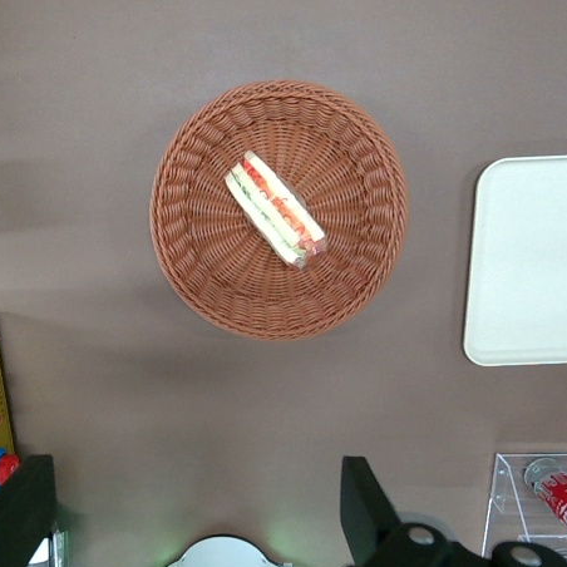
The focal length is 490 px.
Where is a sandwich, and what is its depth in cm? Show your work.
Location: (275, 208)
Endpoints: (254, 226), (293, 194)
Size in the image = sqrt((293 - 254)^2 + (226 - 194)^2) = 50 px
Physical size: about 5.2 cm
Depth = focal length * physical size / size in the image = 490 * 5.2 / 50 = 51.0 cm
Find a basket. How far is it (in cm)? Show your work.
Location: (198, 269)
Endpoints: (278, 80), (278, 339)
Size in the image = 339 - 80 = 259 px
Physical size: about 29.1 cm
Depth = focal length * physical size / size in the image = 490 * 29.1 / 259 = 55.1 cm
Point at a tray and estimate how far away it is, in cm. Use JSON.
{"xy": [555, 264], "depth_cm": 61.0}
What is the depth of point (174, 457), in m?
0.714
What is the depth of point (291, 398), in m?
0.680
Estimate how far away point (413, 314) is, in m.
0.639
